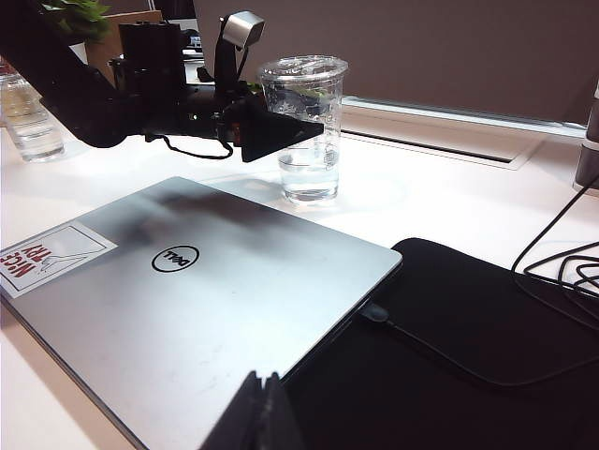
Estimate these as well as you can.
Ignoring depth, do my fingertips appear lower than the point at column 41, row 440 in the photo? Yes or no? No
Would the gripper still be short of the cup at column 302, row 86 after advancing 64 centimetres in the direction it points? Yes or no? No
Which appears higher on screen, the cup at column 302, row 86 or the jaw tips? The cup at column 302, row 86
